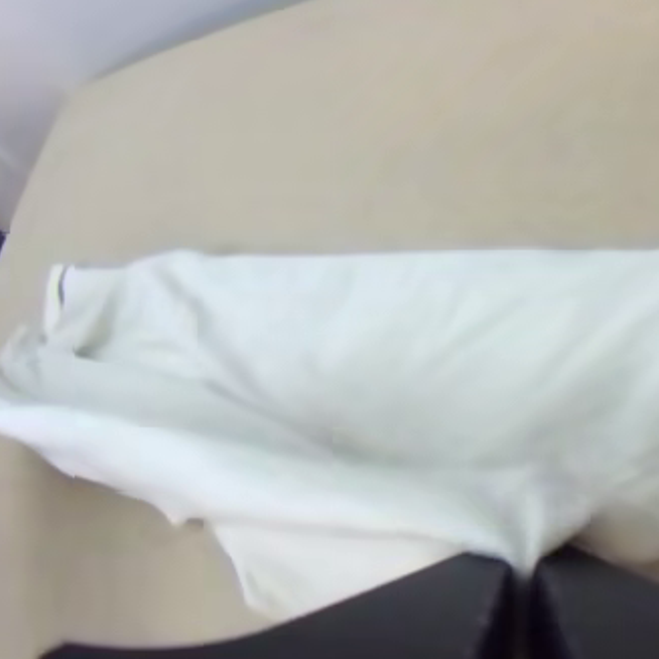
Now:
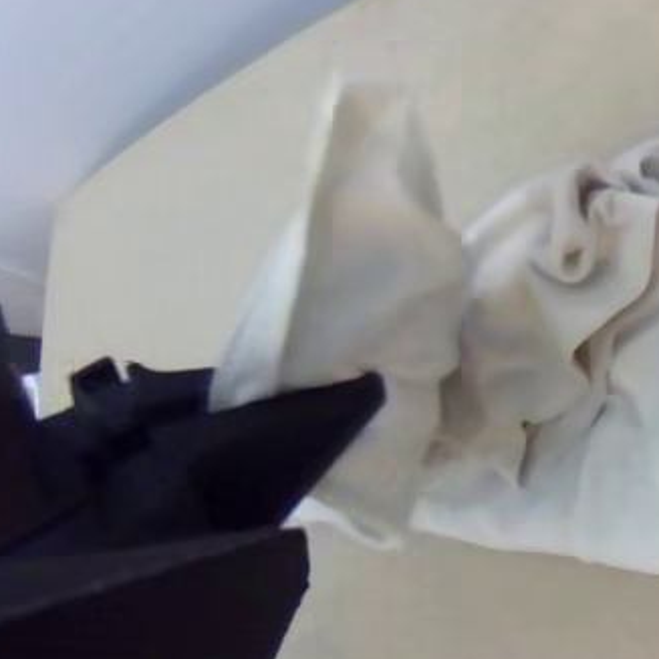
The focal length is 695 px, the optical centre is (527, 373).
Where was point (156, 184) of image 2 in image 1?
[186, 97]
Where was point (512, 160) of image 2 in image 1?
[645, 179]
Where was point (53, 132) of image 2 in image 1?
[93, 9]
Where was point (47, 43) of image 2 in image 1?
out of view
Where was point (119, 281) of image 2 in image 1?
[111, 191]
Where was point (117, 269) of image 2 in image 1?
[113, 177]
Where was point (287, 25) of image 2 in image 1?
out of view
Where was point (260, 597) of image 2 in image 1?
on the gripper
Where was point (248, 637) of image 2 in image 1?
on the gripper
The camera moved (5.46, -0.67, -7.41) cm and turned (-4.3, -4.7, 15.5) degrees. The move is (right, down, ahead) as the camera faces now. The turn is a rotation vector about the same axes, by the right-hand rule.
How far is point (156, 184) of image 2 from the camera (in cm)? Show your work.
In image 1: (186, 97)
Lens distortion: too large to triangulate
Depth ≈ 56.4 cm
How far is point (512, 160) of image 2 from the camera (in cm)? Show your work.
In image 1: (645, 179)
Lens distortion: too large to triangulate
Depth ≈ 35.0 cm
